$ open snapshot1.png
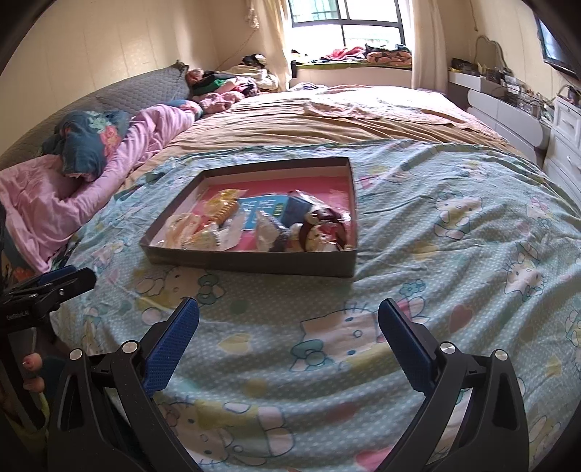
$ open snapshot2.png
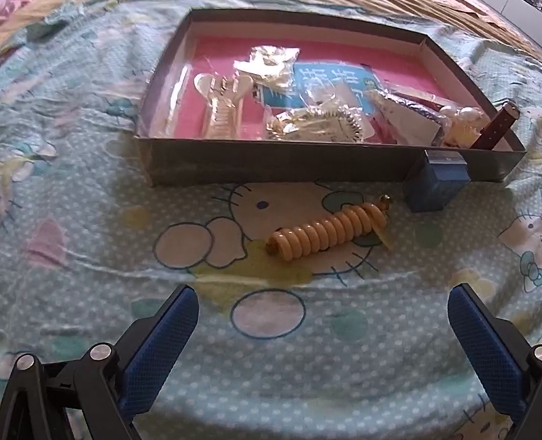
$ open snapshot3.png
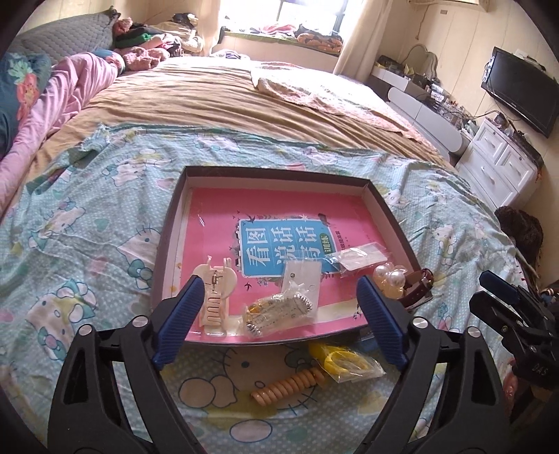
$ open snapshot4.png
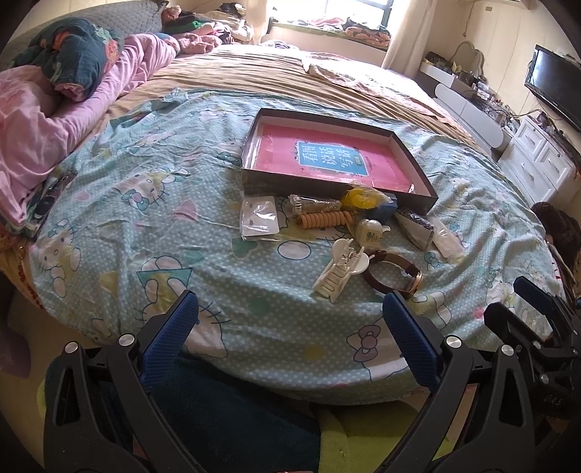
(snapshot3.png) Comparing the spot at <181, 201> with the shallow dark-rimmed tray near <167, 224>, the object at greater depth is the spot at <181, 201>.
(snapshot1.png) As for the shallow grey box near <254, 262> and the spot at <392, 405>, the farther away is the shallow grey box near <254, 262>.
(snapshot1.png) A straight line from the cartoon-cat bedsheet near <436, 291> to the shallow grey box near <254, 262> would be 19.8 cm long.
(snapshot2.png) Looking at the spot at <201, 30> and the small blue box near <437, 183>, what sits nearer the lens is the small blue box near <437, 183>.
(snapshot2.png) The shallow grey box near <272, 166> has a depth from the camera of 18.5 cm.
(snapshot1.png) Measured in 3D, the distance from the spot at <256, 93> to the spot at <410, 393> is 233.7 cm.
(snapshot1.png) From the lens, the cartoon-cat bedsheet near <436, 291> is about 18.8 cm away.
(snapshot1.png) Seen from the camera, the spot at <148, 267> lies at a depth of 29.6 cm.
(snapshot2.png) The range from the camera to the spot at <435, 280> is 16.6 cm.
